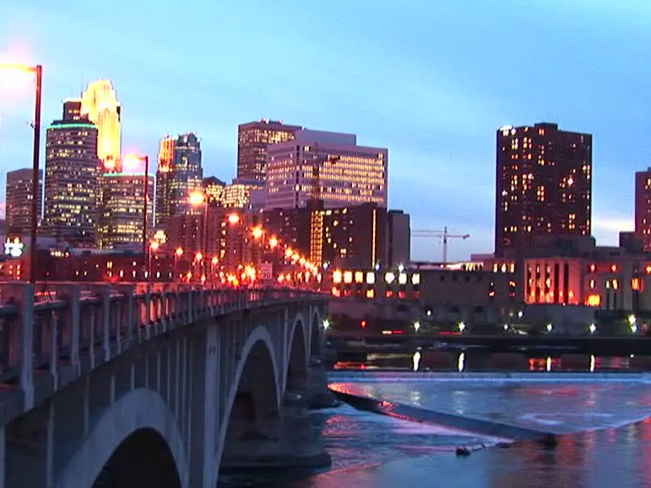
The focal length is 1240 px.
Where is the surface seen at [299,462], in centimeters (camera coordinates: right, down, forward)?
(-127, 1057, 6003)

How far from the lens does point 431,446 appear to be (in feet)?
228

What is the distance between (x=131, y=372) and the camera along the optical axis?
2006cm

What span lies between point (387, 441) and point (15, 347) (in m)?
60.3

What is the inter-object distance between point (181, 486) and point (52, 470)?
45.6 feet

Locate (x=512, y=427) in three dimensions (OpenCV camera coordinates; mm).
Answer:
(11623, 11415, 77819)

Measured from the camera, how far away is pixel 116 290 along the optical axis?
63.3ft

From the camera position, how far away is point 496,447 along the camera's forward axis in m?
70.2

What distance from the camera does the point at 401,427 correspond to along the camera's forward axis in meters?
77.8

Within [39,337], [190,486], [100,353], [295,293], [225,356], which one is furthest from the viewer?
[295,293]

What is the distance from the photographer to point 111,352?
54.6 ft

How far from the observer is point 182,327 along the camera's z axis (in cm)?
2541

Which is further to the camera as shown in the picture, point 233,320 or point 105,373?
point 233,320

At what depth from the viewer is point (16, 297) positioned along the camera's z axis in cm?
1145

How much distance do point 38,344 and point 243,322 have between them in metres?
28.9

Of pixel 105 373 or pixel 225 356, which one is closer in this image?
pixel 105 373

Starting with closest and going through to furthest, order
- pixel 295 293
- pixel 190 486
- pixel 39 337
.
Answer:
1. pixel 39 337
2. pixel 190 486
3. pixel 295 293

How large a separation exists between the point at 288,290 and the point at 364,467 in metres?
10.1

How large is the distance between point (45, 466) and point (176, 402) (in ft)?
42.0

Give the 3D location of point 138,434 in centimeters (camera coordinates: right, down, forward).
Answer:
(-357, 365, 2361)

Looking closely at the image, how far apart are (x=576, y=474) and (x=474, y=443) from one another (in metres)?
11.5

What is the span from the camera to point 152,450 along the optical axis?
2509 centimetres

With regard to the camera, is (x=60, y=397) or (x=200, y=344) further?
(x=200, y=344)
